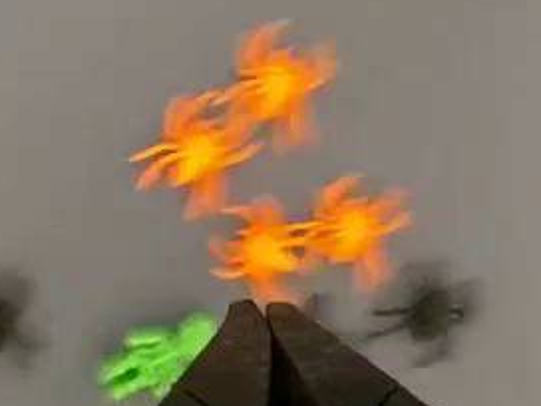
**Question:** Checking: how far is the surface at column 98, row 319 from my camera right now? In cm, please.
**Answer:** 18.8 centimeters.

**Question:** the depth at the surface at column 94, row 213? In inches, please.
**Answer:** 7.3 inches.

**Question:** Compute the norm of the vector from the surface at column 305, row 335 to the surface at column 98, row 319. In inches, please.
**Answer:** 4.4 inches.

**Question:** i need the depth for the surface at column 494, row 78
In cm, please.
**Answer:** 21.7 centimeters.

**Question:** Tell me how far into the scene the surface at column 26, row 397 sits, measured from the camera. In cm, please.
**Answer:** 18.4 centimeters.

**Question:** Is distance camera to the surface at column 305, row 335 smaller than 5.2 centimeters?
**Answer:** No.

